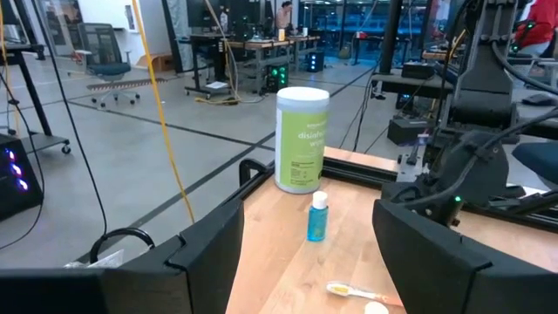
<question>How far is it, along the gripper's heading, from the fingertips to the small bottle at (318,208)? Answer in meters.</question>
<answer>0.305 m</answer>
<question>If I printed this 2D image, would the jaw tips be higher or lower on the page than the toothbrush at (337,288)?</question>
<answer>Higher</answer>
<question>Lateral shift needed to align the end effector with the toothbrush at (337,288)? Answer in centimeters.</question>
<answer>Right 6.9 cm</answer>
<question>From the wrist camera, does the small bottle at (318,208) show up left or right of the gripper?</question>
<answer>Right</answer>
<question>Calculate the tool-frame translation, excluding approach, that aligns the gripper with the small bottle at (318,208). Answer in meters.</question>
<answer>Right 0.049 m and down 0.175 m</answer>
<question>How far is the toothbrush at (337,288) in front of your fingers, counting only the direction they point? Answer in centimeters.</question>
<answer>21.7 cm</answer>
